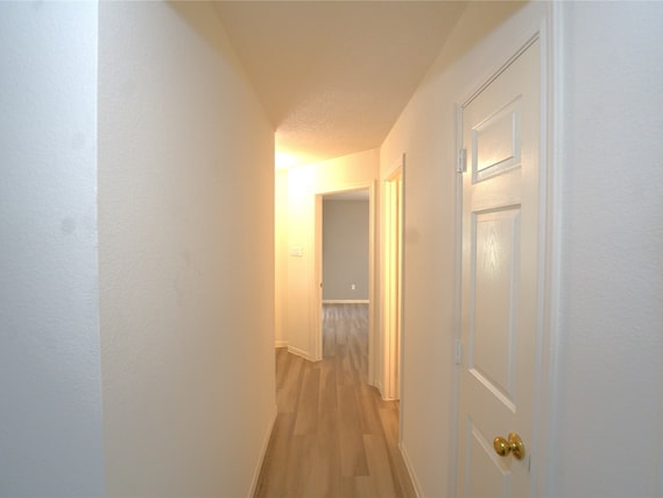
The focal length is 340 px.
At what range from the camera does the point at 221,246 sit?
1469mm

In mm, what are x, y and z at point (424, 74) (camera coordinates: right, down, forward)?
(514, -962, 1884)

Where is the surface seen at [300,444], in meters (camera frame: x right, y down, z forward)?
(-0.24, 1.47, 2.57)

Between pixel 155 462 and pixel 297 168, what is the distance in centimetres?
406

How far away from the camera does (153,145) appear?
0.90 m

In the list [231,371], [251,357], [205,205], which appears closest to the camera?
[205,205]

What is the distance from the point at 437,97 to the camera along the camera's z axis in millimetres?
1694

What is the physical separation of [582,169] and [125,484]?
4.00 feet

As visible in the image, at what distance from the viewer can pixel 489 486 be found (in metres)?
1.15

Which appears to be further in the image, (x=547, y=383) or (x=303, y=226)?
(x=303, y=226)

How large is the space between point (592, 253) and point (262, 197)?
1980mm

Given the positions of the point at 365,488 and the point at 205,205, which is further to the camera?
the point at 365,488

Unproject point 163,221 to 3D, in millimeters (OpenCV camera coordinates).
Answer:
(-469, -78, 962)

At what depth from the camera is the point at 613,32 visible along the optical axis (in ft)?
2.13

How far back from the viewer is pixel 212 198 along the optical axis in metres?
1.35

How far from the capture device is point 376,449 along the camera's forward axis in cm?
253

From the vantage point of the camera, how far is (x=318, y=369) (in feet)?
13.5

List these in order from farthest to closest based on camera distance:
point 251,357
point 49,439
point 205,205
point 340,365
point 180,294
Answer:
1. point 340,365
2. point 251,357
3. point 205,205
4. point 180,294
5. point 49,439

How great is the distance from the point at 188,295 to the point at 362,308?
704 centimetres

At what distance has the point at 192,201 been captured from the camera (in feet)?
3.80

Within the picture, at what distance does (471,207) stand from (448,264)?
1.02 ft

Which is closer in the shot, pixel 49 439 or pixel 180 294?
pixel 49 439

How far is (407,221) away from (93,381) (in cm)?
197
